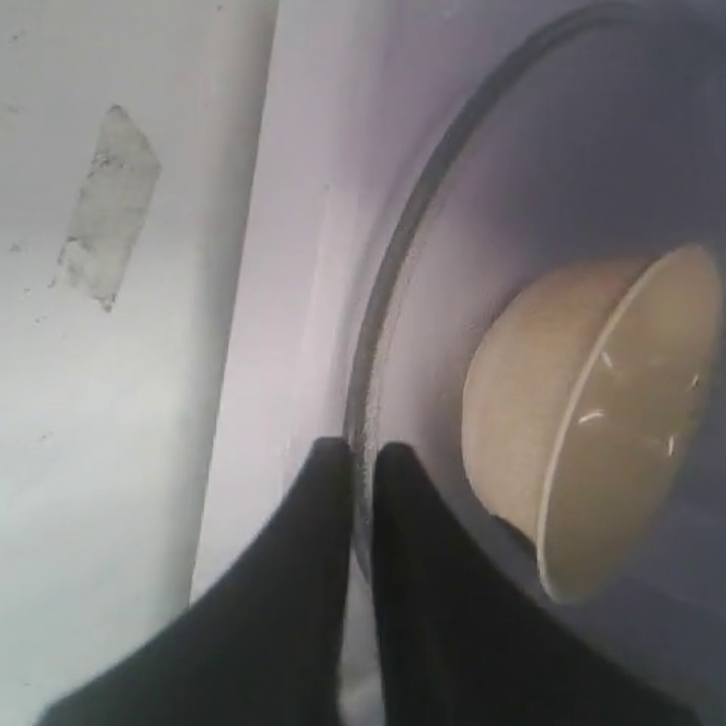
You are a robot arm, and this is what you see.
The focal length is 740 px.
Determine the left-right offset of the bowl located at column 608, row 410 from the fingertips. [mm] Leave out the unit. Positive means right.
+92
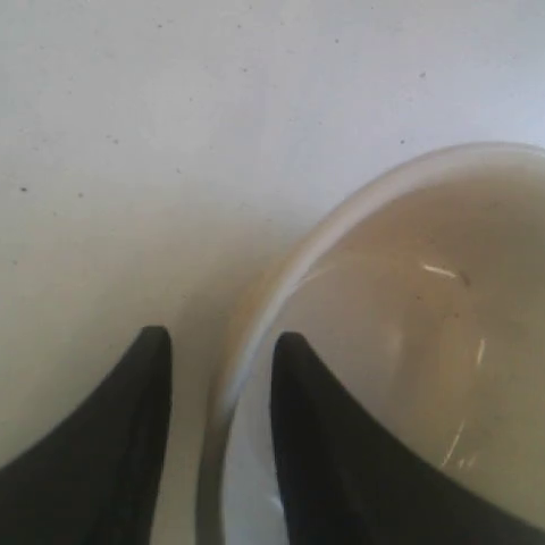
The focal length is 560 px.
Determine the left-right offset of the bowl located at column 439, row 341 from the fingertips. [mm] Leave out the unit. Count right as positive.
+61
